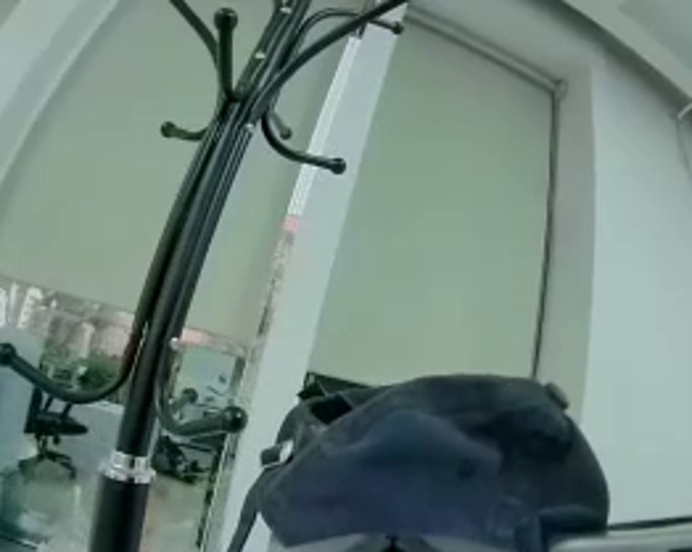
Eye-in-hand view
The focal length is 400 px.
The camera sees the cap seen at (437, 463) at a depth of 14cm.
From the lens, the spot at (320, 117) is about 115cm away.
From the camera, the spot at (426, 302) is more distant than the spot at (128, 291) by 24cm.
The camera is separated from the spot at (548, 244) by 133cm.
